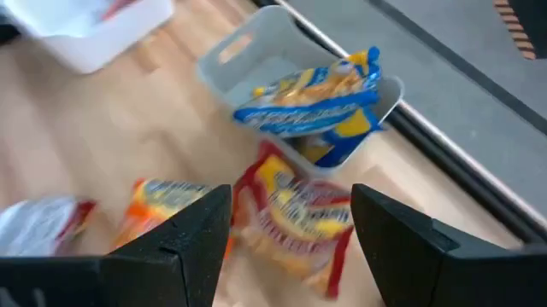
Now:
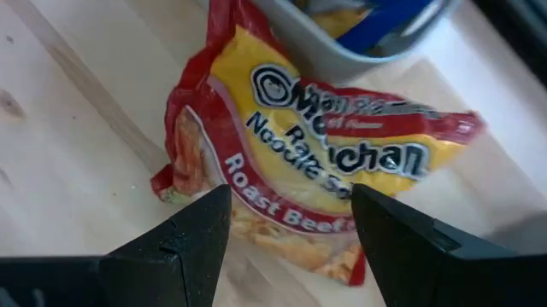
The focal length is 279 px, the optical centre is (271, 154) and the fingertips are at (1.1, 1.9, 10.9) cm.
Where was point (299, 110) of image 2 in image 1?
[294, 191]
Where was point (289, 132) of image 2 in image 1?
[288, 200]
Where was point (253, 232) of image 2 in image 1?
[270, 253]
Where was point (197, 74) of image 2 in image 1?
[250, 173]
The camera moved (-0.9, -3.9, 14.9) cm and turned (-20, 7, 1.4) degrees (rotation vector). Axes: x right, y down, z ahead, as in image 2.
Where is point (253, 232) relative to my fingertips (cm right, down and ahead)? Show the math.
Match in image 1: (270, 253)
Lens distortion: small
With the camera's turn undone = (270, 253) rotated by (20, -7, -1.4) degrees = (238, 152)
Parallax in y = 152 - 232 = -80 px
Pixels from centre = 152 - 154 = -2 px
Depth = (focal length * move down - pixels from centre * move ahead) / parallax = (279 * (-3.9) - (-2) * 14.9) / (-80) = (-1088.1 - (-29.8)) / (-80) = -1058.3 / (-80) = 13.2 cm
Right of the camera = (x - centre x) * depth / focal length = (253 - 271) * 13.2 / 279 = -0.9 cm
Down from the camera = (y - centre y) * depth / focal length = (232 - 154) * 13.2 / 279 = 3.7 cm
Offset = (right, down, depth) - fingertips = (-0.9, 3.7, 13.2) - (1.1, 1.9, 10.9) = (-2.0, 1.8, 2.3) cm
Between the fingers? no
